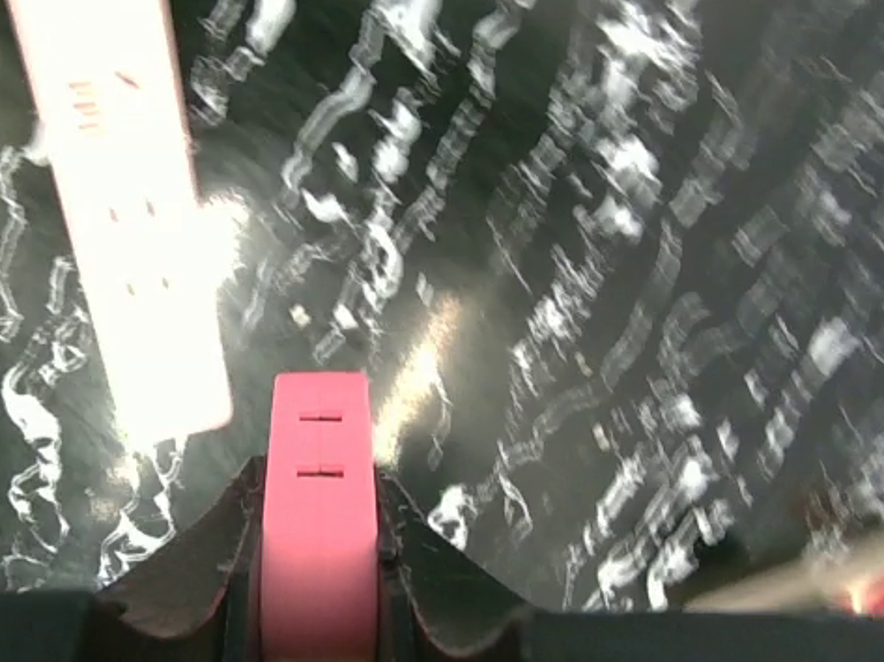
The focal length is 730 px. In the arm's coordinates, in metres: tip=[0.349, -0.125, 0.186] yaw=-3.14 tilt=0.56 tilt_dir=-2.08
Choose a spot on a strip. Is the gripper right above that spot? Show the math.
Strip: at (114, 214)
Spot straight below the gripper: (216, 301)
Offset right in the picture ≈ -0.034 m
Offset up in the picture ≈ 0.035 m
Picture right, in the arm's axes = (cos(yaw), sin(yaw)) = (cos(-3.14), sin(-3.14)) = (-1.000, -0.002)
Picture up, in the arm's axes = (-sin(yaw), cos(yaw)) = (0.002, -1.000)
Move = offset right × picture right + offset up × picture up = -0.034 × (-1.000, -0.002) + 0.035 × (0.002, -1.000) = (0.034, -0.035) m
New position = tip + move = (0.349, -0.125) + (0.034, -0.035) = (0.383, -0.160) m
Length of the move = √(0.034² + (-0.035)²) = 0.049 m
Lined up (within 0.02 m)? 0.049 ≥ 0.02, so no
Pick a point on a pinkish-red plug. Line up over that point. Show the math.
Pinkish-red plug: at (320, 530)
Spot straight below the gripper: (216, 301)
Offset right in the picture ≈ -0.013 m, after correcting for the viewing angle (in raw pixels, the point is right of the landing spot)
Offset up in the picture ≈ 0.018 m, after correcting for the viewing angle (in raw pixels, the point is below the landing spot)
Picture right, in the arm's axes = (cos(yaw), sin(yaw)) = (cos(-3.14), sin(-3.14)) = (-1.000, -0.002)
Picture up, in the arm's axes = (-sin(yaw), cos(yaw)) = (0.002, -1.000)
Move = offset right × picture right + offset up × picture up = -0.013 × (-1.000, -0.002) + 0.018 × (0.002, -1.000) = (0.013, -0.018) m
New position = tip + move = (0.349, -0.125) + (0.013, -0.018) = (0.362, -0.143) m
Length of the move = √(0.013² + (-0.018)²) = 0.022 m
Lined up to begin with (within 0.02 m)? 0.022 ≥ 0.02, so no
